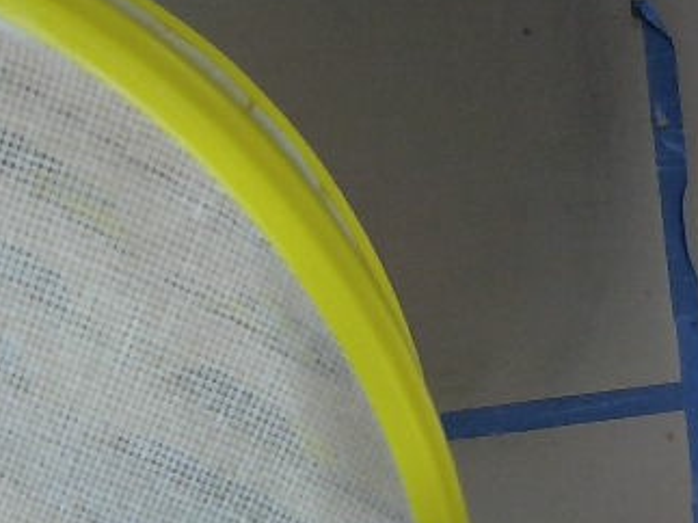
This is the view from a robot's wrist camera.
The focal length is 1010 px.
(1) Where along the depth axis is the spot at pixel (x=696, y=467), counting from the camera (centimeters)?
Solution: 34.0 centimeters from the camera.
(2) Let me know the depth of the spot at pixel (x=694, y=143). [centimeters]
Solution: Roughly 33.0 centimeters from the viewpoint.
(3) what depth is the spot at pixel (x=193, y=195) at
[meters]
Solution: I'd say 0.154 meters.
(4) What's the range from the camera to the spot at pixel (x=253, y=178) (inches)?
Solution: The spot at pixel (x=253, y=178) sits about 5.1 inches away.
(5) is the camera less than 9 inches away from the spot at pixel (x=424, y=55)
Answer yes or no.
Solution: No.
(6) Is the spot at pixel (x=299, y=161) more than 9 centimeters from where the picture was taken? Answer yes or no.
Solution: Yes.
